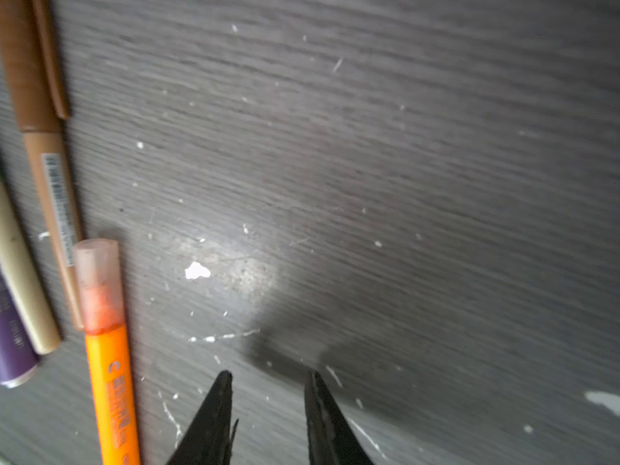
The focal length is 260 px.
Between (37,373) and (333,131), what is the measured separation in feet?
0.667

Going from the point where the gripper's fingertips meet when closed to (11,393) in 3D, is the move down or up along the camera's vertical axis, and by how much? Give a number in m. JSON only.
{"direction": "down", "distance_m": 0.045}

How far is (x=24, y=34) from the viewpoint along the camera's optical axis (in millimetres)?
78

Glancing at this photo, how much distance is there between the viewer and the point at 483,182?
0.078 m

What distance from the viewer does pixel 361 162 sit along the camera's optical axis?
0.266 ft

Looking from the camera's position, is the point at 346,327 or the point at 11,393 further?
the point at 11,393

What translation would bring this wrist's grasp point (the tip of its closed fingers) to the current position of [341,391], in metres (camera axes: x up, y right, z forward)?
(-0.004, 0.024, 0.005)

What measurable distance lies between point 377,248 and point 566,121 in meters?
0.052

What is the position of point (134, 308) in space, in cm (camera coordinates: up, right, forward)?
(-3.2, -8.0, 10.8)

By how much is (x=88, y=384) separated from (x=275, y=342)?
4.53 inches

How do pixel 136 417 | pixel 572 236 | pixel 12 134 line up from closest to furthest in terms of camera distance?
pixel 572 236
pixel 12 134
pixel 136 417

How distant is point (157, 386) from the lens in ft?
0.380

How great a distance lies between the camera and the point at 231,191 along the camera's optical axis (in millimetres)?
89

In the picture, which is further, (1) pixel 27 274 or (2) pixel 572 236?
(1) pixel 27 274

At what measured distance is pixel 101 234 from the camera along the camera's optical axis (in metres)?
0.102

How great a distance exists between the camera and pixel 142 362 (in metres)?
0.114

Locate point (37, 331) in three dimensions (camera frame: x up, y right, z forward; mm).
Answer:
(-46, -136, 112)

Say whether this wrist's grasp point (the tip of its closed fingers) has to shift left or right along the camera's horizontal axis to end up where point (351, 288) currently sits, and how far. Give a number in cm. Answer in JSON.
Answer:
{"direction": "right", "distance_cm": 2.6}

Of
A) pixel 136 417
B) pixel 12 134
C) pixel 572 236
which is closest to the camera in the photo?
pixel 572 236

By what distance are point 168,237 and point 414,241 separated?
0.088 meters

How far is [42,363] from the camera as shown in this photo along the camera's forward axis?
12.8cm

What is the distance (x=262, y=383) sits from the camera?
105mm

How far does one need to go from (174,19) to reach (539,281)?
131 mm

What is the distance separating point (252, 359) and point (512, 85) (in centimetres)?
11.4

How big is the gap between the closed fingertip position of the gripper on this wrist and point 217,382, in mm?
23

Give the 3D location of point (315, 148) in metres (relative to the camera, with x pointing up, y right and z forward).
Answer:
(0.024, 0.001, 0.082)
